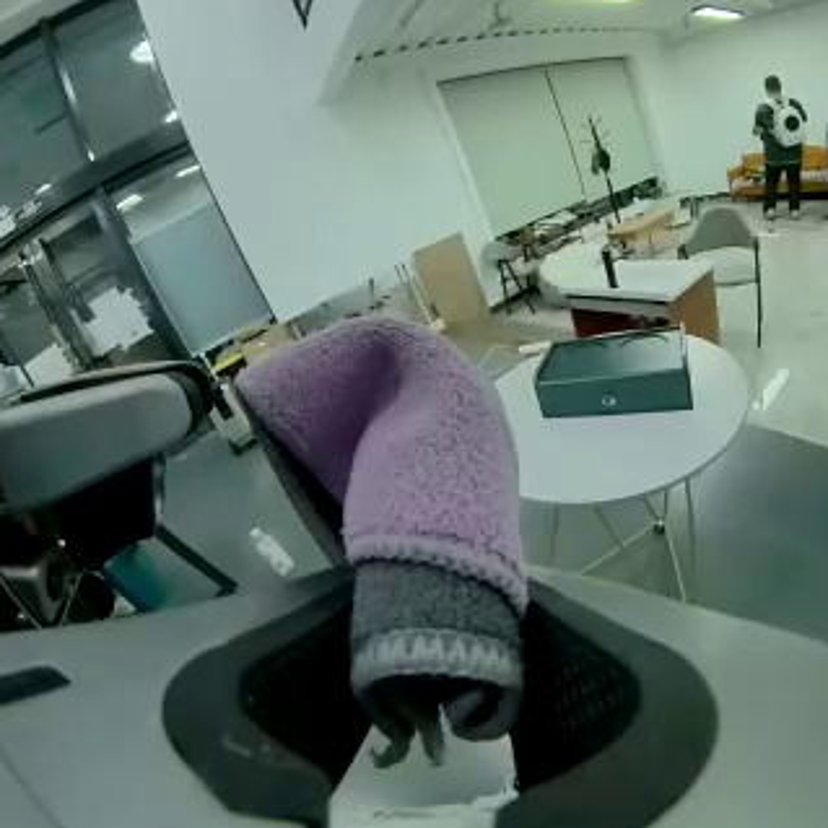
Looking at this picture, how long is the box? 24.2 cm
